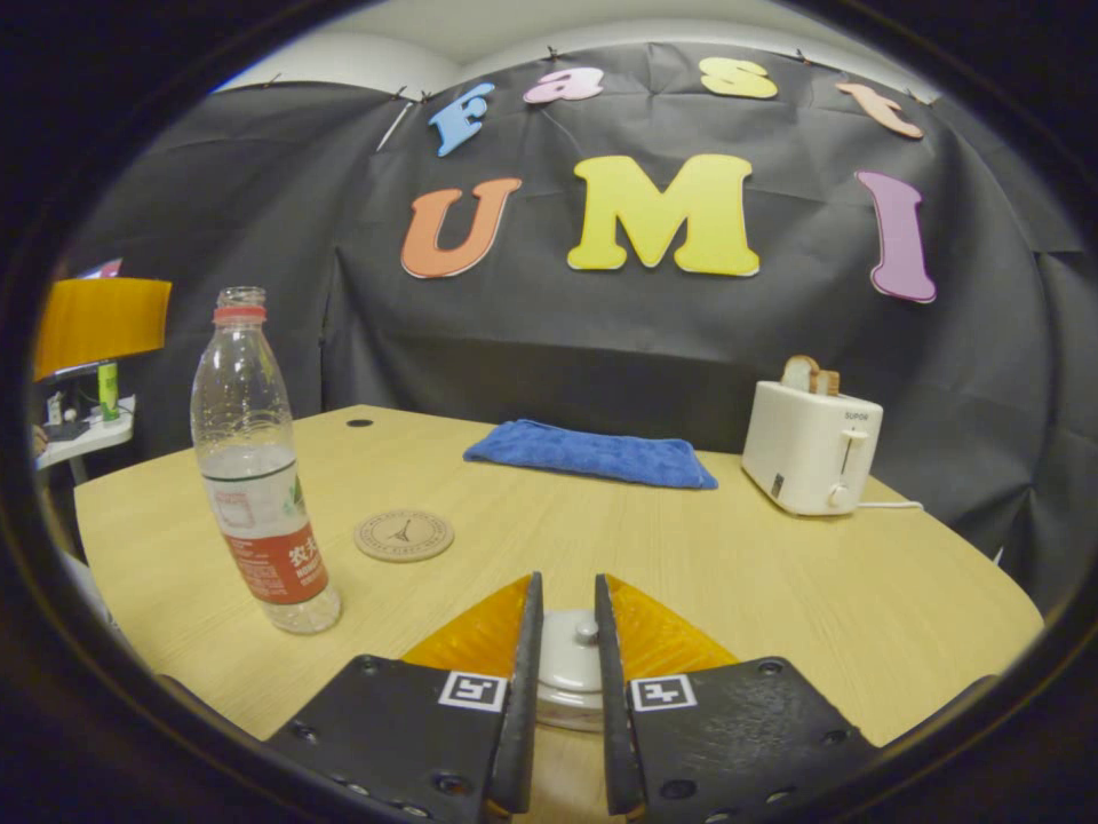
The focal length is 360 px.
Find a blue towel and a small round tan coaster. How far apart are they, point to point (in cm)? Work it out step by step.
Blue towel: pixel (533, 444), depth ≈ 54.6 cm
Small round tan coaster: pixel (402, 536), depth ≈ 28.4 cm
Gap in the image plane ≈ 11.9 cm
Depth gap = 54.6 - 28.4 = 26.2 cm
Straight-line distance = √(gap in the image plane² + depth gap²) = √(11.9² + 26.2²) = 28.8 cm
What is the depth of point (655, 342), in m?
0.61
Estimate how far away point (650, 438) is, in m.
0.66
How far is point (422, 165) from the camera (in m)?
0.75
